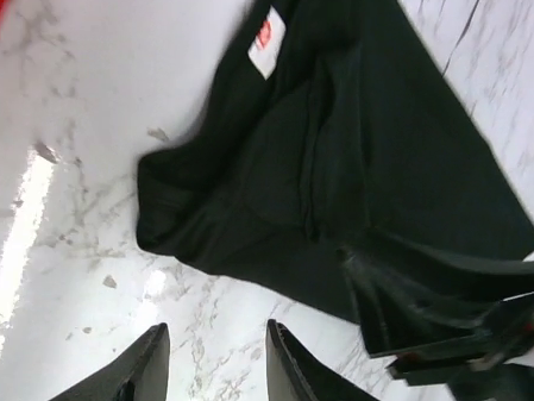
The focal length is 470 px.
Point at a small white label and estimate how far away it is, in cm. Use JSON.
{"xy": [264, 49], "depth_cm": 27.8}
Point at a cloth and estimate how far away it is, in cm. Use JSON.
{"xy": [320, 152], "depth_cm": 33.9}
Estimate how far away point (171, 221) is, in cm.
28.1
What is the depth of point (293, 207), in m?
0.35
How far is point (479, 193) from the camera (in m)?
0.51
